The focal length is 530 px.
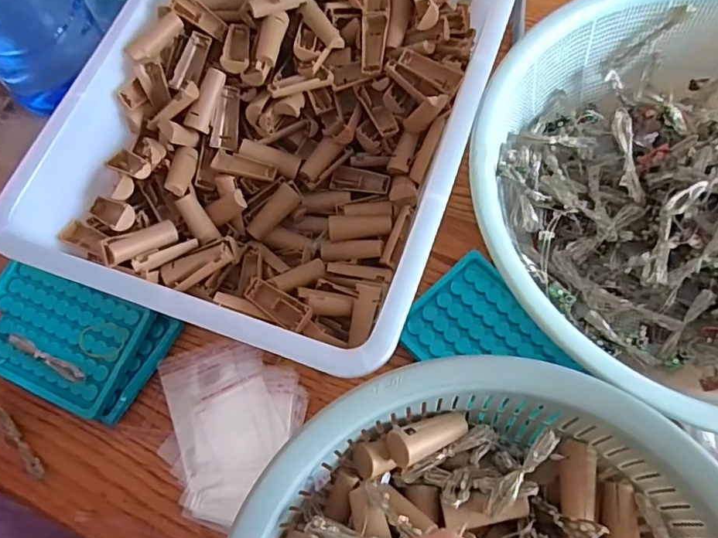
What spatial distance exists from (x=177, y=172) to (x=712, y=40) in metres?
0.428

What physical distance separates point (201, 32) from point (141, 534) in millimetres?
385

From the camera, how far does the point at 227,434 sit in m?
0.398

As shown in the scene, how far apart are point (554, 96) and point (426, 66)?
0.112 m

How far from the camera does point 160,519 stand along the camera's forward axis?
38.4 cm

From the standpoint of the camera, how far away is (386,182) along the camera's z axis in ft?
1.427

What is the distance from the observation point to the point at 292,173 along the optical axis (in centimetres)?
42.9

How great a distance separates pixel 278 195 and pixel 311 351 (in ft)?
0.504

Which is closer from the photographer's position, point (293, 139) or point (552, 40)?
point (552, 40)

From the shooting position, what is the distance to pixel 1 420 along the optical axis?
405 millimetres

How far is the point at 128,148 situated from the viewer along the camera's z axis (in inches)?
16.86

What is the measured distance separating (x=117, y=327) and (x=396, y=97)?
11.04 inches

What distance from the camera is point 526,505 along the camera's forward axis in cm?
30.9

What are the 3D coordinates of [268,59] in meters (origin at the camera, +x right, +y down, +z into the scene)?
(-0.070, -0.162, 0.408)

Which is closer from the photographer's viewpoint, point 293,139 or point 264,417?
point 264,417

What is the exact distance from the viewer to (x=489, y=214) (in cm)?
33.8

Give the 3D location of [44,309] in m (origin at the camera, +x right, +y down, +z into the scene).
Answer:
(-0.249, 0.032, 0.414)

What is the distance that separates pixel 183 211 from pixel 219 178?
0.038 meters

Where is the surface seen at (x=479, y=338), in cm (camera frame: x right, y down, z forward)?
(9.1, 5.3, 40.6)

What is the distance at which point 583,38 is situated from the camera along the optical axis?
1.347ft
